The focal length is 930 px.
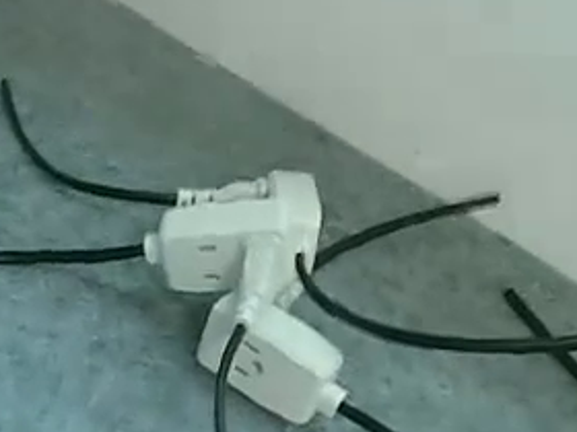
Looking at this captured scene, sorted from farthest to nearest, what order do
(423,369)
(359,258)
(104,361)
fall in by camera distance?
(359,258) → (423,369) → (104,361)

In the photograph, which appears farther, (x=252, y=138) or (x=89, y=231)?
(x=252, y=138)

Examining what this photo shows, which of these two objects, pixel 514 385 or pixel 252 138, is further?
pixel 252 138

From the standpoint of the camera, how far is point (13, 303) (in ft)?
1.185

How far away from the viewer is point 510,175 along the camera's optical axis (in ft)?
1.632

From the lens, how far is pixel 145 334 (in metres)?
0.371

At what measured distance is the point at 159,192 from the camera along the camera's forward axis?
435 mm

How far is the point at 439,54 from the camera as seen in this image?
1.607 feet

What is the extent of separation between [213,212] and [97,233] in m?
0.069

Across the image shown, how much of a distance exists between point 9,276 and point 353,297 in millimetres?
156

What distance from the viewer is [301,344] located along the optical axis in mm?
347

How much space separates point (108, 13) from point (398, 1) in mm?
174

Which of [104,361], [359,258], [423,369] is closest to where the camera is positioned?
[104,361]

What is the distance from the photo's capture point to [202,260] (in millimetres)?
369

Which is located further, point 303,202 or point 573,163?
point 573,163

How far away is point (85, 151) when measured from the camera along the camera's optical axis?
0.452 meters

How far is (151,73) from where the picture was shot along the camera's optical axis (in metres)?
0.521

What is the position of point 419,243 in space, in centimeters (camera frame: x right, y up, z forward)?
(6.6, -1.4, 47.8)

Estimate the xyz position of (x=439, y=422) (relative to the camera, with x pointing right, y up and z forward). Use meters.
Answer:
(0.063, -0.085, 0.384)

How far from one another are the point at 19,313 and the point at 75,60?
7.61 inches

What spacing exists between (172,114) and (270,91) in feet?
0.254

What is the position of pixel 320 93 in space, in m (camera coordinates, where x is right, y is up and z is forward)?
(0.017, 0.068, 0.535)

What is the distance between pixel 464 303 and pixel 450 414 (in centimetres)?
7.6
